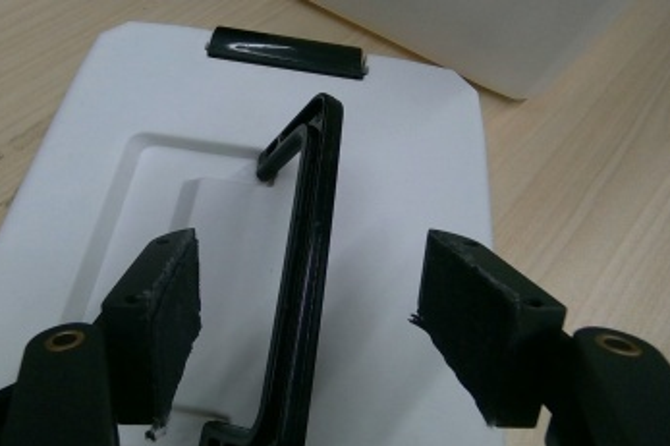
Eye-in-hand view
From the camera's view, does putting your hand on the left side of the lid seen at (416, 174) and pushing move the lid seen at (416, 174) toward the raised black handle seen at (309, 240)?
No.

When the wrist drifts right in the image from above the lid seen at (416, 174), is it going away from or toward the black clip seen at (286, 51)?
Away from.

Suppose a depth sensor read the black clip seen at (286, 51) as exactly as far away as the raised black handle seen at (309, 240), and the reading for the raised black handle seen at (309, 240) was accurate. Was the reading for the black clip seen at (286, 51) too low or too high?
Too low.

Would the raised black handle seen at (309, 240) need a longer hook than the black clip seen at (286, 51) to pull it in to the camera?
No.

